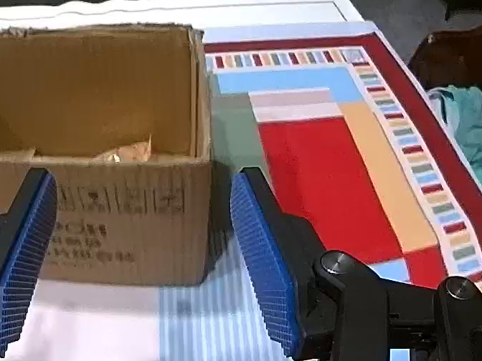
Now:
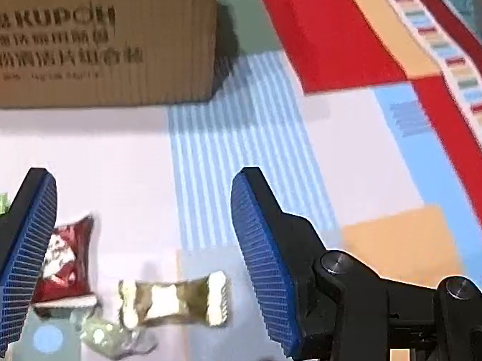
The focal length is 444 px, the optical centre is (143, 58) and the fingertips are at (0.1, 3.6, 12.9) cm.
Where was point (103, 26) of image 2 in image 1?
[95, 236]
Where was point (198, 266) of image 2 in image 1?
out of view
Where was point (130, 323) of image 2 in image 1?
out of view
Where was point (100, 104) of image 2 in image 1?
[95, 281]
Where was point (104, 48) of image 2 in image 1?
[96, 250]
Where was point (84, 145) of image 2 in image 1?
[78, 321]
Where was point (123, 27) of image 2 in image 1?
[114, 238]
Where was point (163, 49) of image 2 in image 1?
[154, 254]
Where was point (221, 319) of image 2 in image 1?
out of view
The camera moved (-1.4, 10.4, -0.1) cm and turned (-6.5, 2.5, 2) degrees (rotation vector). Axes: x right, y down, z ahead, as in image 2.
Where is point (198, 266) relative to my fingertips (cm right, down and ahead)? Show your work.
In image 1: out of view, so can't triangulate
Depth ≈ 23.5 cm
Right of the camera ≈ 3.1 cm
Down from the camera ≈ 12.0 cm
Offset = (right, down, depth) - fingertips = (3.1, 12.0, 23.5) - (0.1, 3.6, 12.9) = (3.0, 8.4, 10.6) cm
Would the fingertips close on that exact spot? no
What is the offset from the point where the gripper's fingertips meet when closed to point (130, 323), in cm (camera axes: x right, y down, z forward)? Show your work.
In image 1: out of view, so can't triangulate
Depth ≈ 21.1 cm
Right of the camera ≈ -0.7 cm
Down from the camera ≈ 14.5 cm
Offset = (right, down, depth) - fingertips = (-0.7, 14.5, 21.1) - (0.1, 3.6, 12.9) = (-0.8, 10.9, 8.2) cm
Would the fingertips close on that exact spot? no
